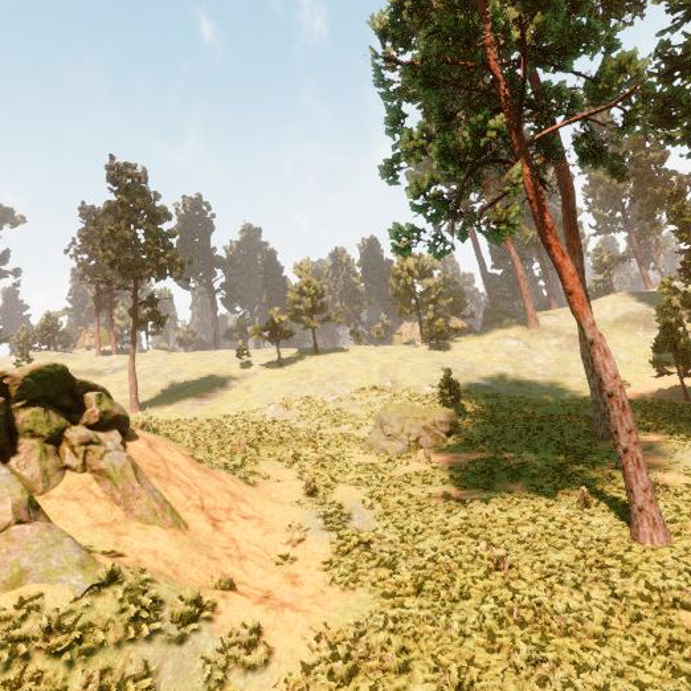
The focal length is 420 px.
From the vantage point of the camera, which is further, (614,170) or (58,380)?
(614,170)

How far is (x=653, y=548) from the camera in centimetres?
1265

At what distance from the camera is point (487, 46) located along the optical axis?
1611 cm

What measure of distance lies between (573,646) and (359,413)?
25777 mm

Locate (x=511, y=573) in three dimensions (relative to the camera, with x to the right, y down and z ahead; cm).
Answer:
(467, 634, 1199)

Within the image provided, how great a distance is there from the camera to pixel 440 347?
57.1 m

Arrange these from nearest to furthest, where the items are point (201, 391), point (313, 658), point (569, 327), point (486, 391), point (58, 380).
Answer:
point (313, 658), point (58, 380), point (486, 391), point (201, 391), point (569, 327)

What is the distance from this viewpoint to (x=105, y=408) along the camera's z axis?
15.0 meters

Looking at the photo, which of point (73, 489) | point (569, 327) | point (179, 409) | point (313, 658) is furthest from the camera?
point (569, 327)

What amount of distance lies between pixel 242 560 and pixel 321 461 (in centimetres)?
932

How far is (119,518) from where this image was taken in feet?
41.6

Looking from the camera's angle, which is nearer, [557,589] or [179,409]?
[557,589]

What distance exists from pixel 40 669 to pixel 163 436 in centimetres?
1090

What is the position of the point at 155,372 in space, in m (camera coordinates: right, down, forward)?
(-23.49, 3.21, 54.61)

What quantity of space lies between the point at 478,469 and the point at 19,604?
17367 mm

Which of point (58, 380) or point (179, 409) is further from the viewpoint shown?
point (179, 409)

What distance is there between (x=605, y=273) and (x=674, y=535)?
65476mm

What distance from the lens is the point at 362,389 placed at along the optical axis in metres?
39.0

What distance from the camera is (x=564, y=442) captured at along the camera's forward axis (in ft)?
76.3

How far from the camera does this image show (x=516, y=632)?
954 centimetres

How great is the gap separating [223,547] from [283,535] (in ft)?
7.28

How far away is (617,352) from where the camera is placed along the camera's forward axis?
47133 millimetres

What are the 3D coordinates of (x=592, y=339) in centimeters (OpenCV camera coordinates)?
(821, -21, 1360)
